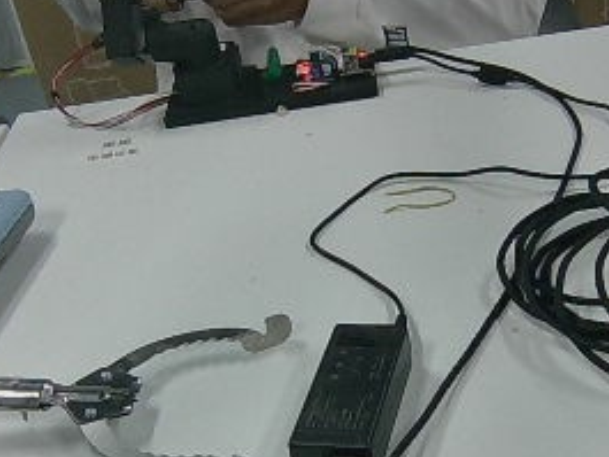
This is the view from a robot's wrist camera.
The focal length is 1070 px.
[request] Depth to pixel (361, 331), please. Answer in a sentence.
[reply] Seen from the camera, pixel (361, 331) lies at a depth of 24.5 in.
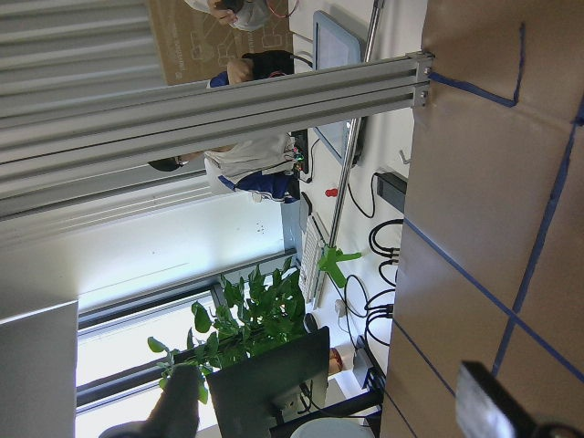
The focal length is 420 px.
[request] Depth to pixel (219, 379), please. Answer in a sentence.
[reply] Seen from the camera, pixel (219, 379) lies at a depth of 38.4 in.
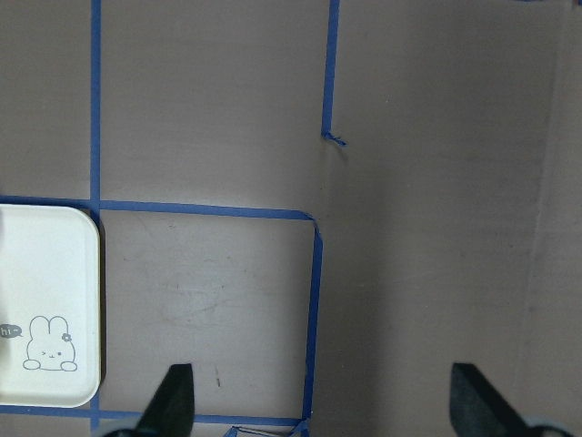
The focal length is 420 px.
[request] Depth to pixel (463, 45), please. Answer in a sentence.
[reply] Seen from the camera, pixel (463, 45) lies at a depth of 17.2 in.
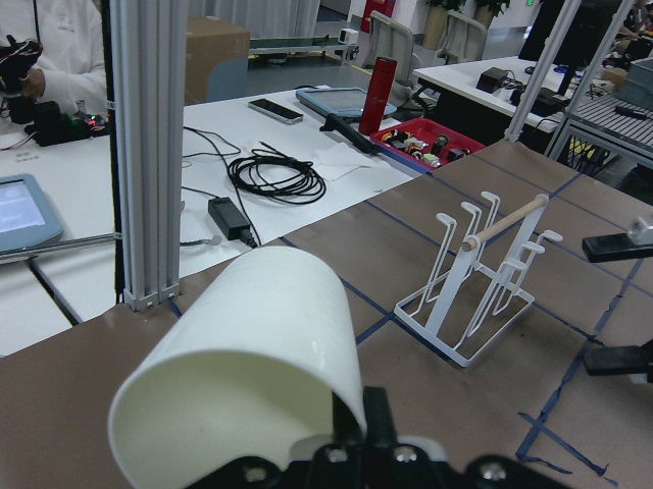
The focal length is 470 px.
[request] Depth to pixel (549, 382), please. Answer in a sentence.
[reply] Seen from the camera, pixel (549, 382) lies at a depth of 26.1 in.
